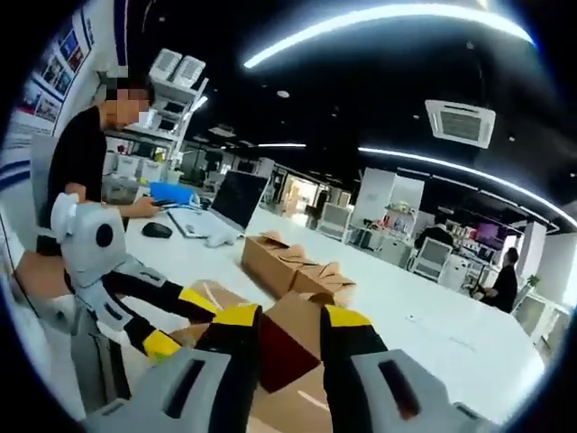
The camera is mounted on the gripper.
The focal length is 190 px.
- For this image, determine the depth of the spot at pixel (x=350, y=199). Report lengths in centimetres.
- around 525 cm
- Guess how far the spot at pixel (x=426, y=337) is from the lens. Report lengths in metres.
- around 0.31 m
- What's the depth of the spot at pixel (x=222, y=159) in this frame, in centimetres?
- around 556 cm
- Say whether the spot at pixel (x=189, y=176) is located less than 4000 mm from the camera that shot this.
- no
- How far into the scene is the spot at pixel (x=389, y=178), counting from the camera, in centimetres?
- around 482 cm
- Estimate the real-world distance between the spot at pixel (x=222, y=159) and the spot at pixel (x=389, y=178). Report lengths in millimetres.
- around 5101 mm
